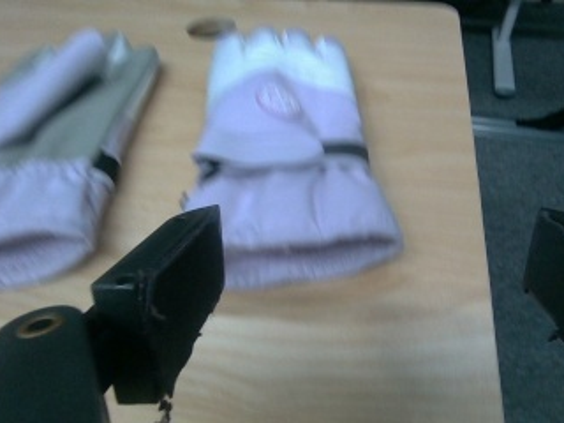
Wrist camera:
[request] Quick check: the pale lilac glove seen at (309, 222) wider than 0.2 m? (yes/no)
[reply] No
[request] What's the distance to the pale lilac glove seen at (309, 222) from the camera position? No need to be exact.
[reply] 0.18 m
